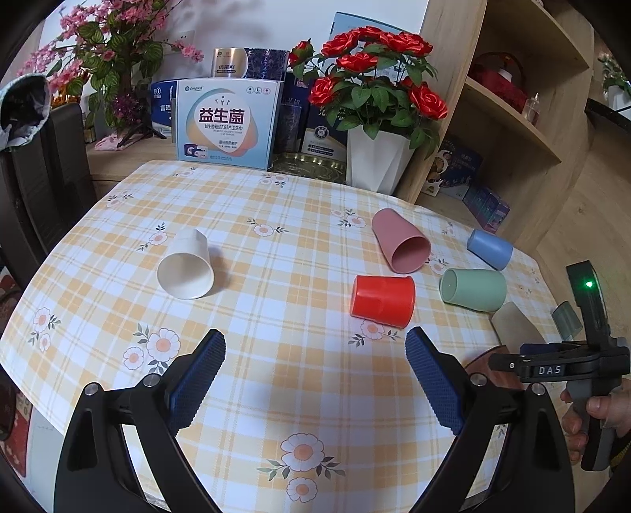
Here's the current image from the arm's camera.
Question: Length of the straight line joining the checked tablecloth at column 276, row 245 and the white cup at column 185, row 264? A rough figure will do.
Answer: About 14 cm

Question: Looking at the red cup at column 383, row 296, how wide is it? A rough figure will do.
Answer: About 7 cm

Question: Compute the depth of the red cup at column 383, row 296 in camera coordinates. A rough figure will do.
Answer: About 26 cm

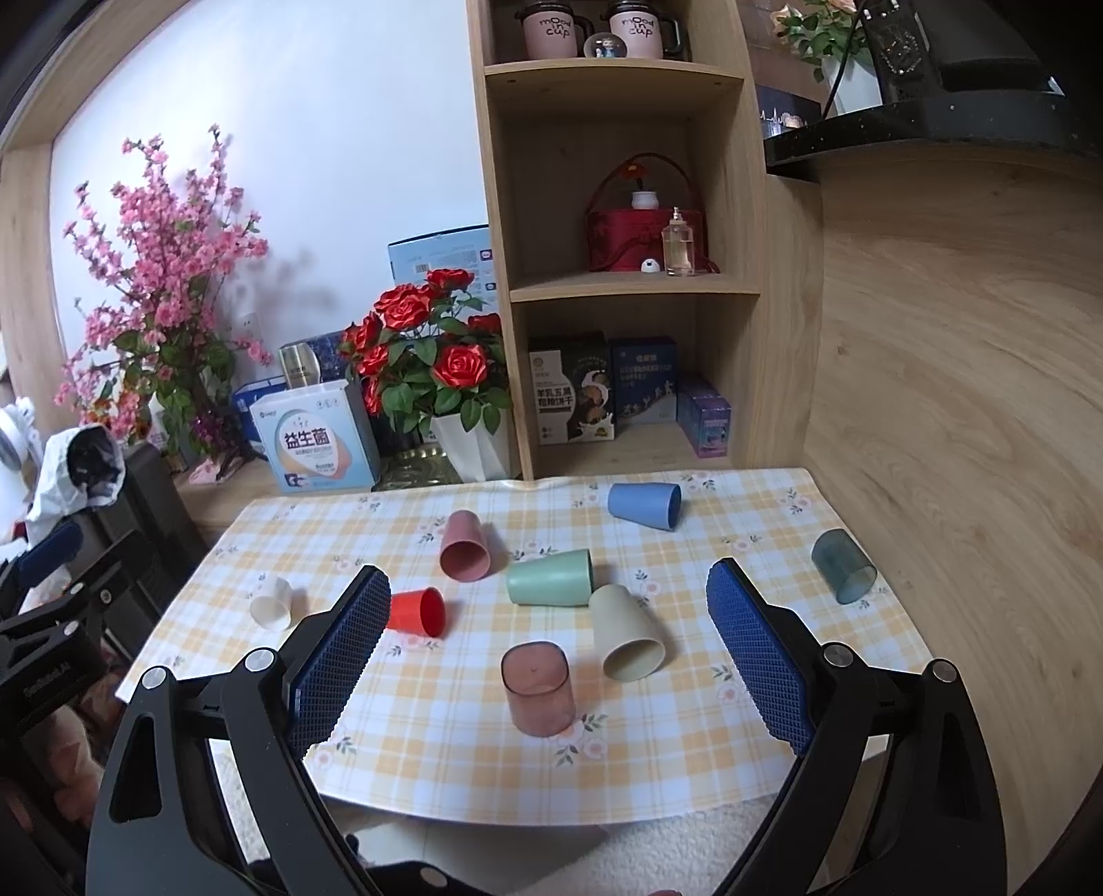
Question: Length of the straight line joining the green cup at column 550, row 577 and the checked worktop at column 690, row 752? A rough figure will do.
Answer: About 27 cm

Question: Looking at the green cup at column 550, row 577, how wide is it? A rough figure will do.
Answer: About 7 cm

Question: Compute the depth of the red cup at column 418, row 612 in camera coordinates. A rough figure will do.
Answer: About 47 cm

